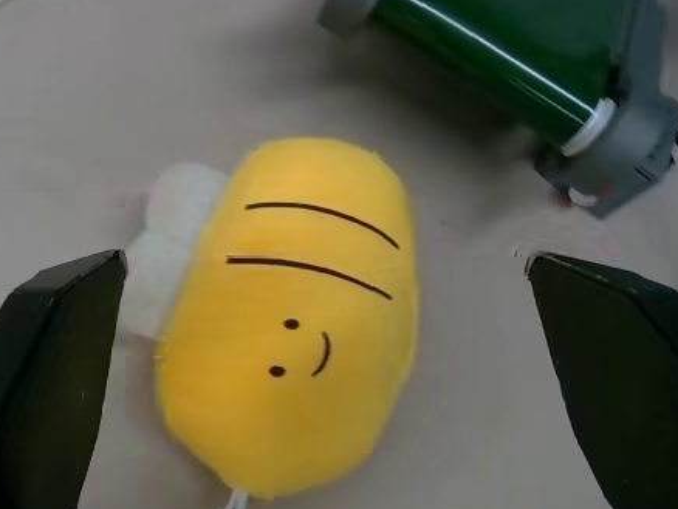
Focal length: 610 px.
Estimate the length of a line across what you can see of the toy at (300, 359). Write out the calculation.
Actual span ~ 6.8 cm
Endpoints: (156, 372), (414, 349)
Apparent span = sqrt((414 - 156)**2 + (372 - 349)**2) = 259 px
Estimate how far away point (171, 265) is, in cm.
16.2
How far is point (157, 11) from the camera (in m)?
0.235
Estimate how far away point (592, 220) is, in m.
0.254
